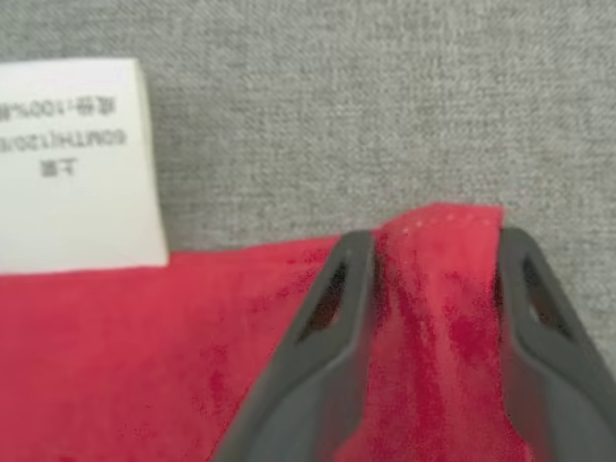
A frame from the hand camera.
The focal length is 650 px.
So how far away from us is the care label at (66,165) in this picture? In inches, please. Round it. Maybe 4 inches.
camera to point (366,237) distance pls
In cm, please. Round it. Maybe 10 centimetres.
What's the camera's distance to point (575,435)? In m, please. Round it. Somewhere near 0.06 metres.
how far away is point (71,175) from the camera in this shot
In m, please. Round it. I'd estimate 0.10 metres.
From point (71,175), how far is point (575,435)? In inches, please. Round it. Around 3 inches, point to point.
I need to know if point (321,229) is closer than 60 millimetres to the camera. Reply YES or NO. NO.
